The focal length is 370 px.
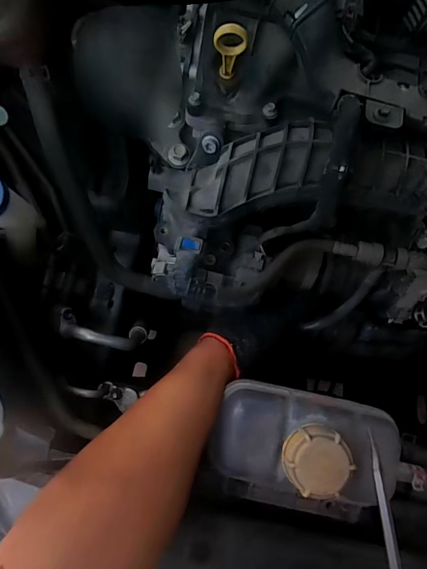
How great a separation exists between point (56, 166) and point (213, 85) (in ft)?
0.623

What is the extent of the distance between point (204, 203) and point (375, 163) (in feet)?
0.480

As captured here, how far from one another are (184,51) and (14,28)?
6.08 inches

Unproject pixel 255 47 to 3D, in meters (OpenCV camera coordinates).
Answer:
(0.036, -0.201, 0.311)

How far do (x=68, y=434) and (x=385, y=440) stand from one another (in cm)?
30.1

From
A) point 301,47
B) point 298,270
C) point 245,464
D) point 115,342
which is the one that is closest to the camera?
point 301,47

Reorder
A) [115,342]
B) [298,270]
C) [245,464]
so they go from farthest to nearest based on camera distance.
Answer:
[115,342]
[298,270]
[245,464]

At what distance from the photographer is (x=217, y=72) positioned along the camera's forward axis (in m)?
0.321

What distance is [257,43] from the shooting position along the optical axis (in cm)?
30.9

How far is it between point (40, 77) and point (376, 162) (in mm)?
333

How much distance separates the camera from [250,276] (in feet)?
1.103

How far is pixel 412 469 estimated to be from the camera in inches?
12.90

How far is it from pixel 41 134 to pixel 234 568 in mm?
440

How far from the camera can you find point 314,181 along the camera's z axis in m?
0.309

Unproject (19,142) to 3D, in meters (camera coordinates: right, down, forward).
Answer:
(-0.244, -0.179, 0.461)

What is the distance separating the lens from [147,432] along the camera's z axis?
283mm

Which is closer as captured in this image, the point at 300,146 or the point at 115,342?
the point at 300,146

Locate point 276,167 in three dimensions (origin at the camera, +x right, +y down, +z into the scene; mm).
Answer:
(52, -96, 303)

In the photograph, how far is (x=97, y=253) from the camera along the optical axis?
1.508 feet

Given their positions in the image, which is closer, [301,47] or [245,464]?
[301,47]

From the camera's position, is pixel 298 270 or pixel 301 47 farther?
pixel 298 270

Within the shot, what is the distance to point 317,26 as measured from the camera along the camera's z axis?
0.281 meters

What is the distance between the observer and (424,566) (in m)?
0.321
